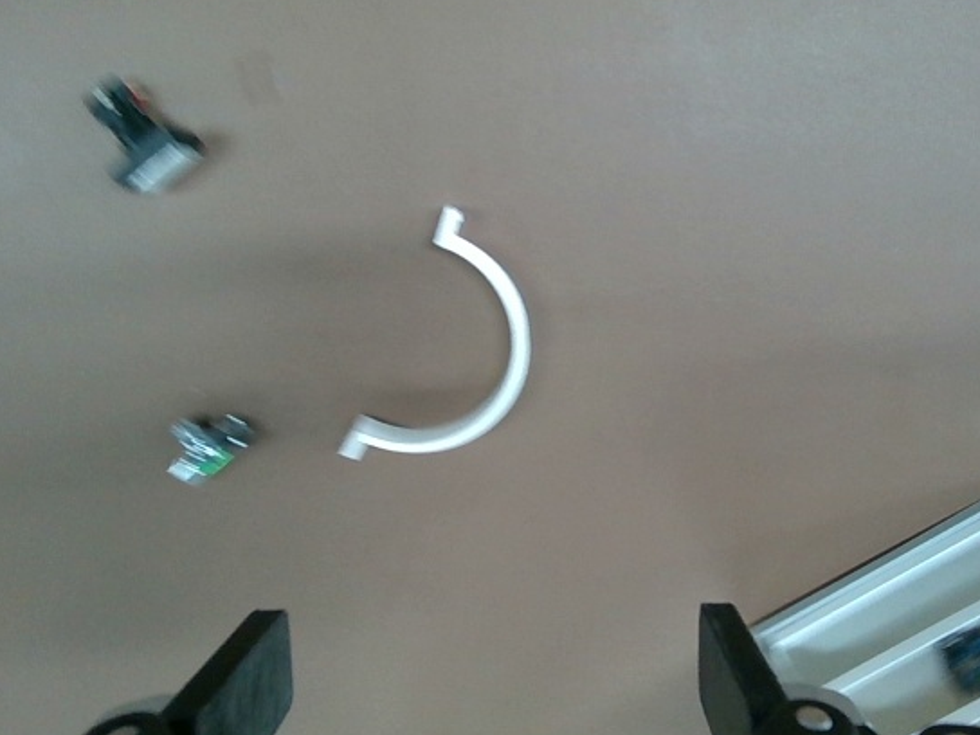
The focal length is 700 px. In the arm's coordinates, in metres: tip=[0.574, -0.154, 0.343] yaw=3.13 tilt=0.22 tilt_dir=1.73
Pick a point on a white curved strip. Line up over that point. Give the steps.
White curved strip: at (370, 433)
Spot straight below the gripper: (507, 303)
Error right in the image ≈ -0.103 m
Error up in the image ≈ -0.092 m
Image right, in the arm's axes = (cos(yaw), sin(yaw)) = (cos(3.13), sin(3.13)) = (-1.000, 0.012)
Image up, in the arm's axes = (-sin(yaw), cos(yaw)) = (-0.012, -1.000)
Move = error right × image right + error up × image up = -0.103 × (-1.000, 0.012) + (-0.092) × (-0.012, -1.000) = (0.104, 0.091) m
Target = tip + move = (0.574, -0.154) + (0.104, 0.091) = (0.678, -0.063) m
Distance to move = √(0.104² + 0.091²) = 0.138 m
Lined up to begin with (within 0.02 m)? 0.138 ≥ 0.02, so no
